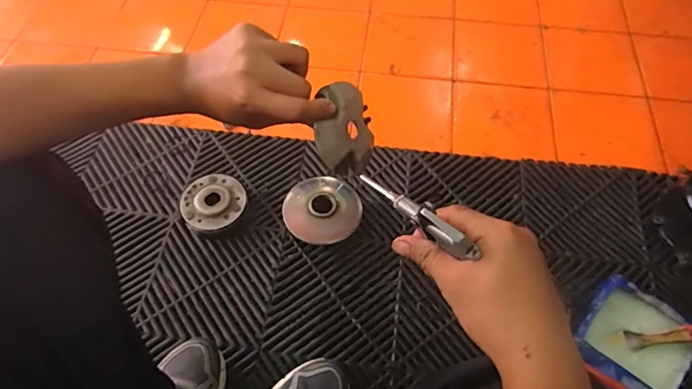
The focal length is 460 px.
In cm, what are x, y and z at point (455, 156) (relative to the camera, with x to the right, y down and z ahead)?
(20.6, -7.0, 85.8)

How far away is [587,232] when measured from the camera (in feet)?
2.550

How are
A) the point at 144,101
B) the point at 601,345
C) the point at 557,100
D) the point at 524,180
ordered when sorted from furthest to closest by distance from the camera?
the point at 557,100 > the point at 524,180 > the point at 601,345 > the point at 144,101

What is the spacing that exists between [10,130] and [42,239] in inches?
3.64

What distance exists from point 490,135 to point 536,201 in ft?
0.534

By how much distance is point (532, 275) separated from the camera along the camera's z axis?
0.932ft

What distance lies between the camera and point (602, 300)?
0.664 meters

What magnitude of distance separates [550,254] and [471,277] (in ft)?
1.739

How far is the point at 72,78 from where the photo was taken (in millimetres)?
366

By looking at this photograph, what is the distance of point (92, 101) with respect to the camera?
0.379m

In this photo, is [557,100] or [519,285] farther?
[557,100]

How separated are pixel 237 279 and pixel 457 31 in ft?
2.379

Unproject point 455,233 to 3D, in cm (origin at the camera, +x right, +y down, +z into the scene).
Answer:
(7.2, 2.6, 30.0)

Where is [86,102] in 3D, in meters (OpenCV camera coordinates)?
(-0.213, -0.076, 0.377)

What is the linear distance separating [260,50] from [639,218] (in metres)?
0.727

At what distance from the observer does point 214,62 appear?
0.381 meters

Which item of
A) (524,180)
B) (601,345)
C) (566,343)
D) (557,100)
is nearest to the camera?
(566,343)

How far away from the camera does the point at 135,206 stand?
2.702ft

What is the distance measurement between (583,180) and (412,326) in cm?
40.9

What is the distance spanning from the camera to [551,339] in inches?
10.60

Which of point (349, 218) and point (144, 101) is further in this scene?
point (349, 218)

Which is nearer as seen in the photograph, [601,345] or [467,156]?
[601,345]

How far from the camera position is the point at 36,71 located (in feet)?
1.159
